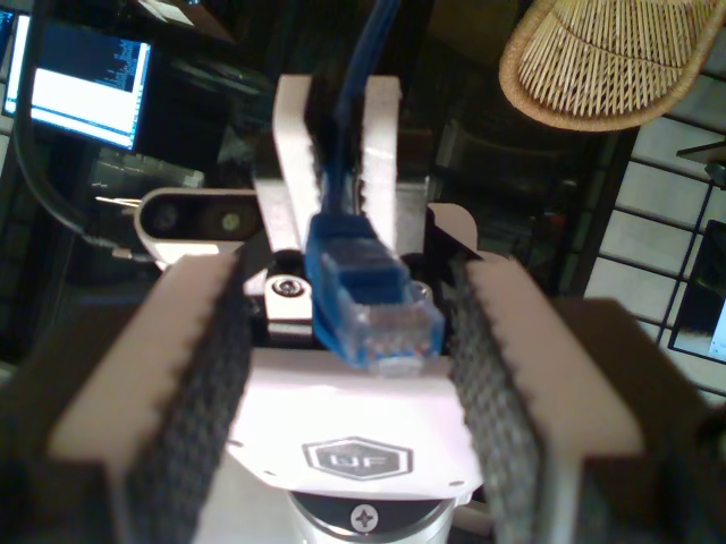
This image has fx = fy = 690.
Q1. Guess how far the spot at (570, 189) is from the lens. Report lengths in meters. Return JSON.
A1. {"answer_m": 2.468}

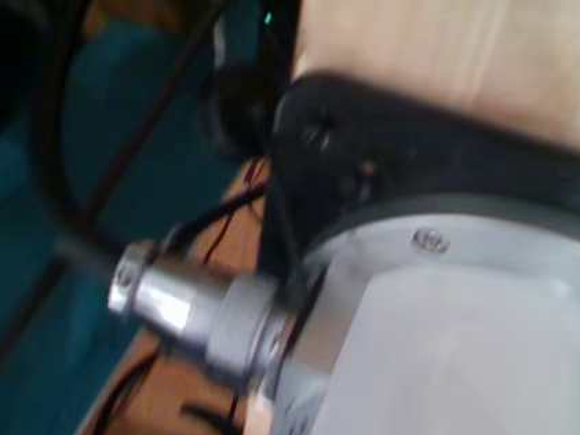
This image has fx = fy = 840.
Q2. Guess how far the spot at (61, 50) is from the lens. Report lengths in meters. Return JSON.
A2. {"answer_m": 0.278}

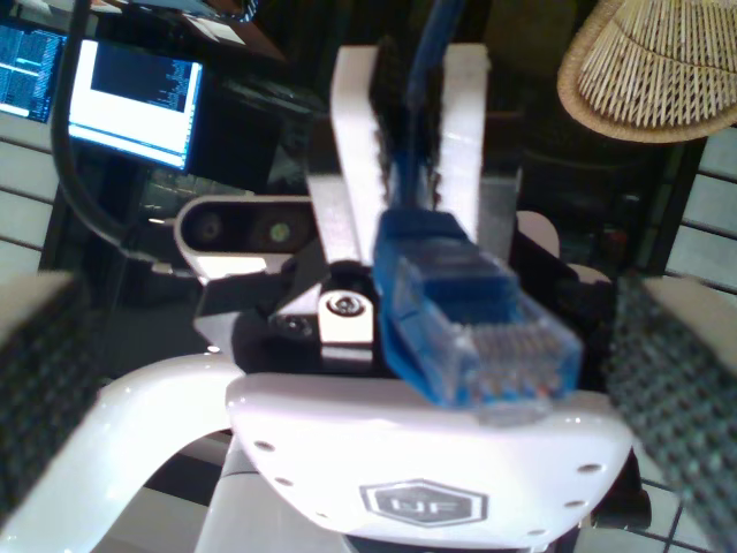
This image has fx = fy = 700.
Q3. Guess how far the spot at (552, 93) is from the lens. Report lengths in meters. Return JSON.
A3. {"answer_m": 2.391}

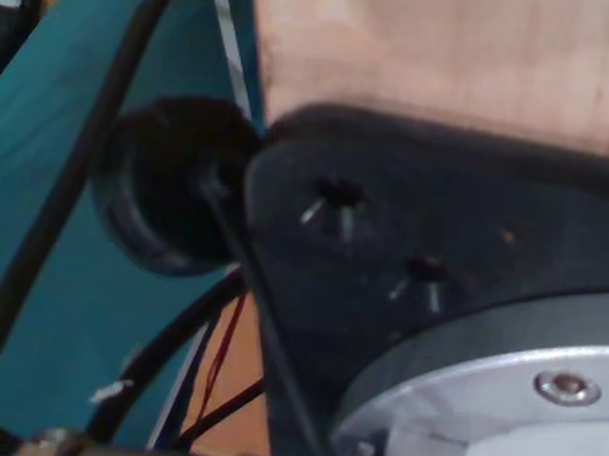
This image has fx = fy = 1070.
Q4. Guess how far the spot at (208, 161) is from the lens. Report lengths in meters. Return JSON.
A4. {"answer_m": 0.147}

